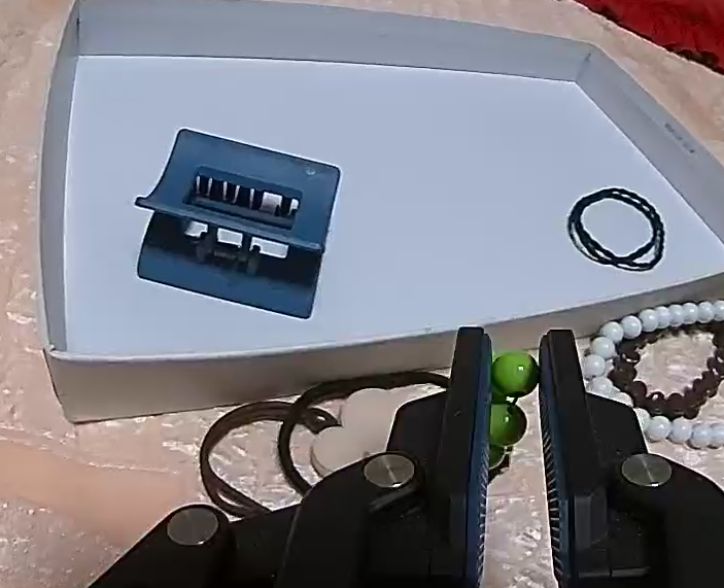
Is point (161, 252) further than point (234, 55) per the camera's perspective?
No

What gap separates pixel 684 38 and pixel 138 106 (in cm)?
52.8

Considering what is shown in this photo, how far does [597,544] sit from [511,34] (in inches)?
14.34

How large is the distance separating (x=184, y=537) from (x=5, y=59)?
0.922 ft

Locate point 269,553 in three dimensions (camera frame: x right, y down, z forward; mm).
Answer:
(-13, 34, 78)

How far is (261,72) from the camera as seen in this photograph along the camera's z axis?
1.040 feet

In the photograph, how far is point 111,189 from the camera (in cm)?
23.5

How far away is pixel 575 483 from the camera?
7.9cm

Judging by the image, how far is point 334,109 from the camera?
31.1 cm

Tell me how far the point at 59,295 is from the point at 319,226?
0.300ft

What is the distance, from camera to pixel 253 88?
1.004 ft

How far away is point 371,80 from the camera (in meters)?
0.337

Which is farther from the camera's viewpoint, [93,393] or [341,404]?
[341,404]

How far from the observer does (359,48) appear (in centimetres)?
34.2

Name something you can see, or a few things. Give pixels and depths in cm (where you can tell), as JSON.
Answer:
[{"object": "pale pendant", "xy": [366, 426], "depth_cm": 19.0}, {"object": "white tray", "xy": [416, 342], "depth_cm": 19.1}, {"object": "black hair tie", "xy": [616, 227]}, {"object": "green bead bracelet", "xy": [515, 376]}]

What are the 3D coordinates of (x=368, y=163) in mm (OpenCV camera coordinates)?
(2, -59, 287)

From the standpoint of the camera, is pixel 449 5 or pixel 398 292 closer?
pixel 398 292

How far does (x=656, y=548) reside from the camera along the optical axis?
68 millimetres
